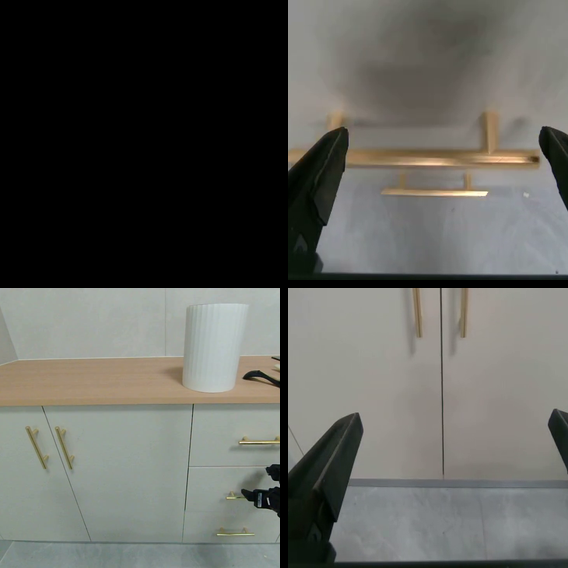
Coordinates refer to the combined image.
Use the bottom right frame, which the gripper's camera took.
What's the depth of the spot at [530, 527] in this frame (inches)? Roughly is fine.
Approx. 29 inches
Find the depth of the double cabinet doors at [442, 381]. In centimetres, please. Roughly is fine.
Approx. 56 centimetres
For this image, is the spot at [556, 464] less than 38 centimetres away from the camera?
Nope
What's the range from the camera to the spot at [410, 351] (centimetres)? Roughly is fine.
Approx. 51 centimetres
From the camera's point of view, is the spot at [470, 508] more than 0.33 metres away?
Yep
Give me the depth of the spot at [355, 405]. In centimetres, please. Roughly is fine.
Approx. 60 centimetres
